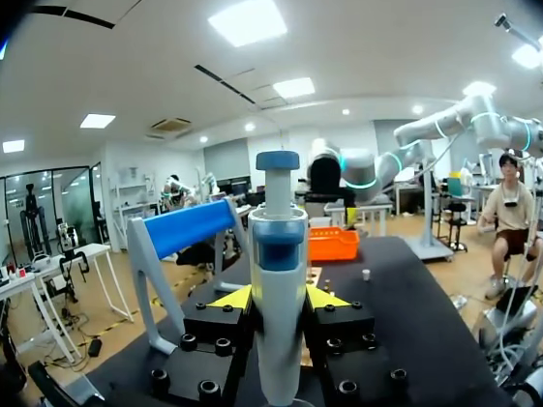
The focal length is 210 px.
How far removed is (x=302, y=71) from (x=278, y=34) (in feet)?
3.211

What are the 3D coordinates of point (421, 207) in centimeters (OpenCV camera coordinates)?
(383.4, 6.7, 425.9)

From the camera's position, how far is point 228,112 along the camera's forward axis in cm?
392.4

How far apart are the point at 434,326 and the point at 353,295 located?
0.756 feet

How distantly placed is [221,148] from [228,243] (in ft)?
13.846

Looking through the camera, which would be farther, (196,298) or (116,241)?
(116,241)

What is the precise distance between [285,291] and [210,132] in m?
5.474

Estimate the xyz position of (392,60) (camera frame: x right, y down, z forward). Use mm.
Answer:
(1670, -2043, 1989)

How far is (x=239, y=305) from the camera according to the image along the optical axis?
0.090m

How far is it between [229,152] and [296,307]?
21.216 ft

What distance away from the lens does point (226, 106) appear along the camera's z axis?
11.780 ft

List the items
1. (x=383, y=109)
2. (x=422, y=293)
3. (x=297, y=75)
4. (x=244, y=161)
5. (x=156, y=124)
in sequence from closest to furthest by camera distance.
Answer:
(x=422, y=293), (x=297, y=75), (x=156, y=124), (x=383, y=109), (x=244, y=161)

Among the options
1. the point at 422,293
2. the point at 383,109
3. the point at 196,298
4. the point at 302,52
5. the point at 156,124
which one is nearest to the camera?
the point at 422,293

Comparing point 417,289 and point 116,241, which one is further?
point 116,241

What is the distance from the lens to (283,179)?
90 mm

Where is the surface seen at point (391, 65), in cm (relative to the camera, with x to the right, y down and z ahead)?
(173.5, -206.6, 212.9)

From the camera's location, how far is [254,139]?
5.935 metres

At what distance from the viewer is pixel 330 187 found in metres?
0.442

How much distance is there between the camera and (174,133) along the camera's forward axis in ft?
14.765

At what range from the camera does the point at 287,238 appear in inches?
3.33

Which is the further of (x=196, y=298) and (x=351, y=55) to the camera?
(x=351, y=55)

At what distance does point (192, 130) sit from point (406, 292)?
509.5 centimetres

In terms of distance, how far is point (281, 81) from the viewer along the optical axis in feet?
9.314
